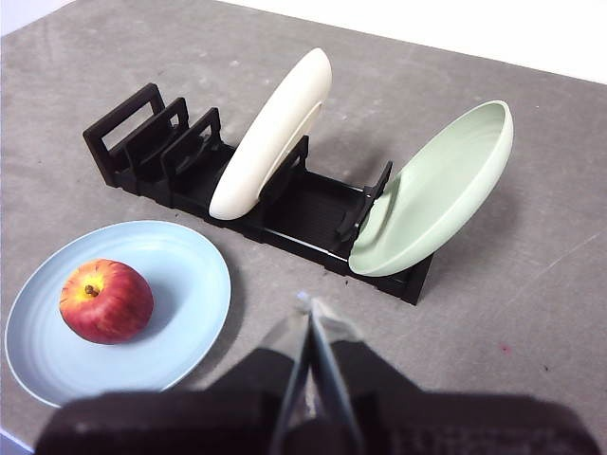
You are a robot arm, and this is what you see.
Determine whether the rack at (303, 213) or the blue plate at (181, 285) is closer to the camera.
blue plate
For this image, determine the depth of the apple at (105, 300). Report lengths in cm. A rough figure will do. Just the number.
35
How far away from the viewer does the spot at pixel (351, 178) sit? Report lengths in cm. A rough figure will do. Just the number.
55
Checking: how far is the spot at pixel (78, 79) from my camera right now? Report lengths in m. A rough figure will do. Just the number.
0.68
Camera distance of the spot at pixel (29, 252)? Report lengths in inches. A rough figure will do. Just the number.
18
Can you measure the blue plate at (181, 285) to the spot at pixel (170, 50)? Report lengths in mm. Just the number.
496
